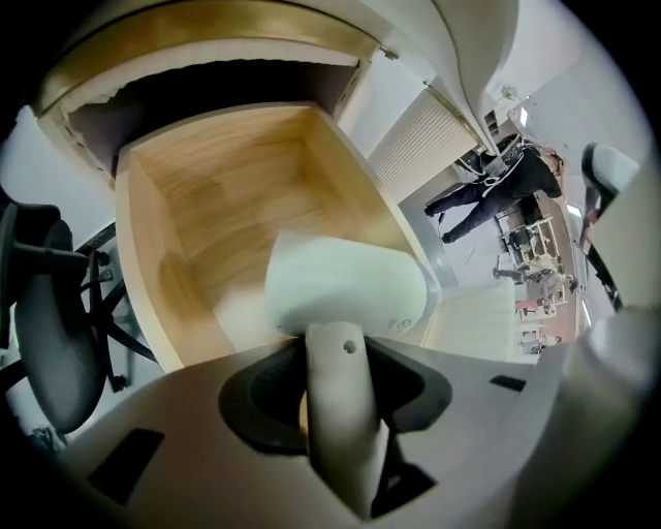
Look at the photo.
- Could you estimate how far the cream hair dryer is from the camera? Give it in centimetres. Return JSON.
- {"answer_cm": 7.6}
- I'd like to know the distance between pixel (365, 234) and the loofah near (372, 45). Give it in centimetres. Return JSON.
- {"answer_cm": null}
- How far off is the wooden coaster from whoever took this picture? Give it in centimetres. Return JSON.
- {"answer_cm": null}
